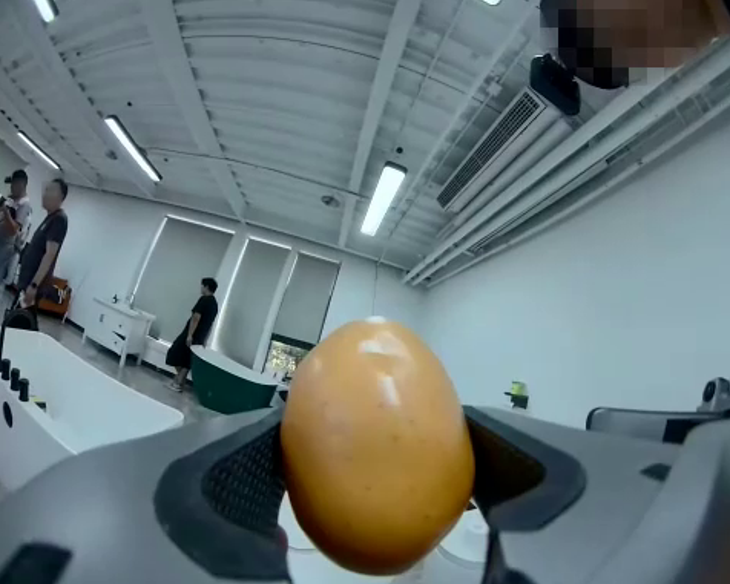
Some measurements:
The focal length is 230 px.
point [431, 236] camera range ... 2.96m
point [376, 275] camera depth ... 3.77m
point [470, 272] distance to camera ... 2.66m
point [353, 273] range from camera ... 3.71m
